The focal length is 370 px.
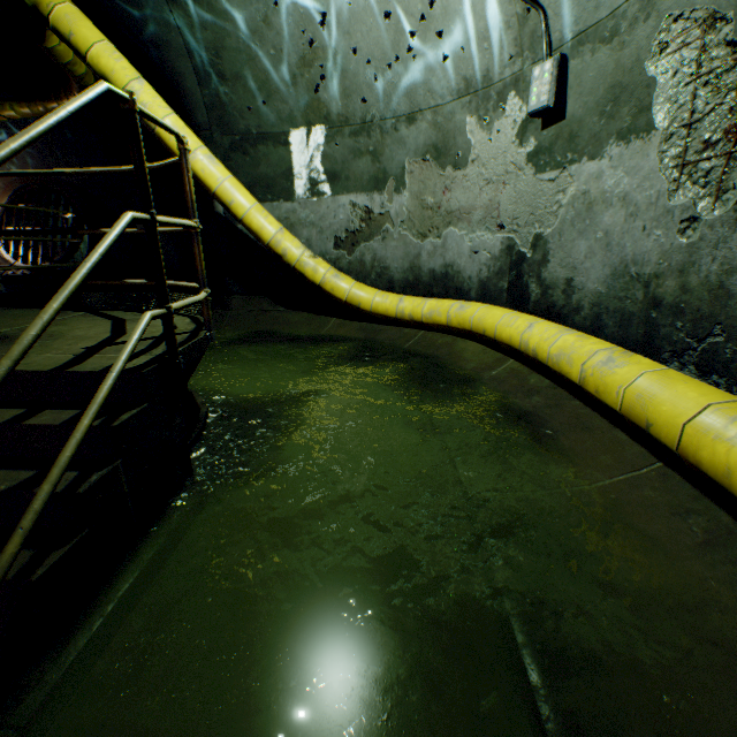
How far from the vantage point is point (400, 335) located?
5.44m

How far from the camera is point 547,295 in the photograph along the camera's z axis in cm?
386

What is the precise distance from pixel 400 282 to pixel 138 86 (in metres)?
4.21

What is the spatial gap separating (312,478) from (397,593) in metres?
1.07

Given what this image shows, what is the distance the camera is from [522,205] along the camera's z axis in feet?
13.3

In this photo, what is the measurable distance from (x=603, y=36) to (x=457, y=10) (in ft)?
5.78

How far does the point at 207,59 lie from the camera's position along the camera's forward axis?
518cm

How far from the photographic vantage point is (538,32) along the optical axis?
3.40m

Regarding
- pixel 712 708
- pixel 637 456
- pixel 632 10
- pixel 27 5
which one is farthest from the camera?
pixel 27 5

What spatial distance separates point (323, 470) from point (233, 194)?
14.3 feet

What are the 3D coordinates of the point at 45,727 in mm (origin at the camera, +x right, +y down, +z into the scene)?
(-1099, 1221, 1254)

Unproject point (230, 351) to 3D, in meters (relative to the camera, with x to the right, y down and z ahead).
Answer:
(-2.07, -0.25, 5.55)

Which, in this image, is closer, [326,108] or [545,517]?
[545,517]

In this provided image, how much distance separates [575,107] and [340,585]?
4.17 meters

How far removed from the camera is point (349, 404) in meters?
3.85

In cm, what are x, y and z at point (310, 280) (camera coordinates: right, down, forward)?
(-91, -137, 575)

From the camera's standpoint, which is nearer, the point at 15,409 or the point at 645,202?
the point at 15,409

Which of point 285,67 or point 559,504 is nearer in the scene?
point 559,504

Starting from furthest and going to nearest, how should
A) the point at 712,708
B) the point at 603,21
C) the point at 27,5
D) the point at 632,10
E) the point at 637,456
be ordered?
1. the point at 27,5
2. the point at 603,21
3. the point at 632,10
4. the point at 637,456
5. the point at 712,708

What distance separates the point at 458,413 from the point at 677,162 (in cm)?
233

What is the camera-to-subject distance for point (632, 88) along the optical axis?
8.94ft

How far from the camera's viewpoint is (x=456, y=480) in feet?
8.37

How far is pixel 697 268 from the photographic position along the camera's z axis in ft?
7.60
